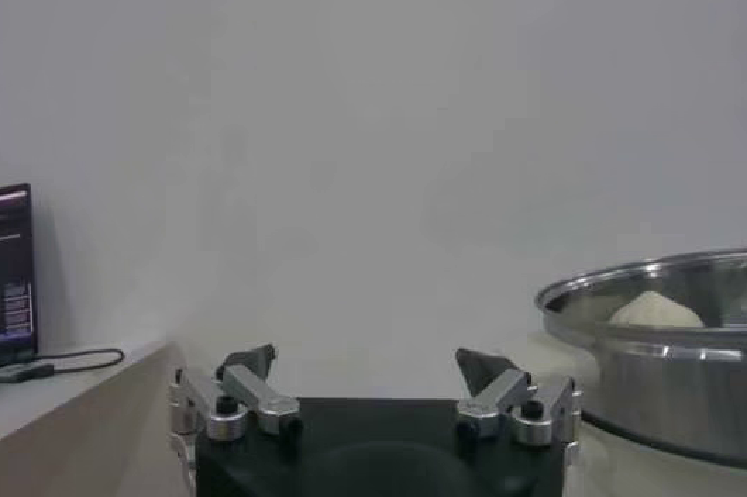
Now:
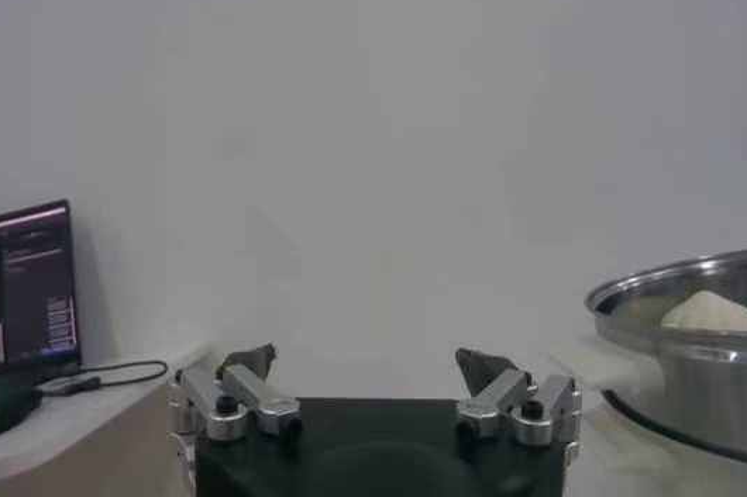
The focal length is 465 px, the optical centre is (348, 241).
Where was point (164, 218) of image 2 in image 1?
[129, 206]
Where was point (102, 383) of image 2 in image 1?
[55, 370]
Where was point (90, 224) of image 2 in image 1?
[53, 210]
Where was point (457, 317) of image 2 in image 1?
[419, 313]
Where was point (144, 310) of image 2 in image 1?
[106, 298]
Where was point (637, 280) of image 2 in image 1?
[587, 280]
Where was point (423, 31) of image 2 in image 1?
[395, 29]
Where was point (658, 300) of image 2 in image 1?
[606, 299]
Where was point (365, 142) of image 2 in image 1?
[335, 137]
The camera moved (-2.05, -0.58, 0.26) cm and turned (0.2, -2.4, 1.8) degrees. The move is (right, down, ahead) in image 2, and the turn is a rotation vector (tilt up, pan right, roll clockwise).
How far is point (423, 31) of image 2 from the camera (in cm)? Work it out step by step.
Match in image 1: (395, 29)
Lens distortion: small
With the camera's turn undone = (395, 29) rotated by (-0.2, 2.4, -1.8) degrees = (408, 28)
Parallax in x = 408 − 423 = -15 px
Pixels from centre = 408 − 348 = 60 px
Depth = (focal length × move right − pixels from centre × move ahead) / parallax = (465 × (-2.05) − 60 × 0.26) / (-15) = (-953.25 − 15.6) / (-15) = -968.85 / (-15) = 64.6 cm
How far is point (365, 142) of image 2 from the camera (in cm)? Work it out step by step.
Match in image 1: (335, 137)
Lens distortion: small
With the camera's turn undone = (335, 137) rotated by (-0.2, 2.4, -1.8) degrees = (351, 139)
Parallax in x = 351 − 365 = -14 px
Pixels from centre = 351 − 348 = 3 px
Depth = (focal length × move right − pixels from centre × move ahead) / parallax = (465 × (-2.05) − 3 × 0.26) / (-14) = (-953.25 − 0.78) / (-14) = -954.03 / (-14) = 68.1 cm
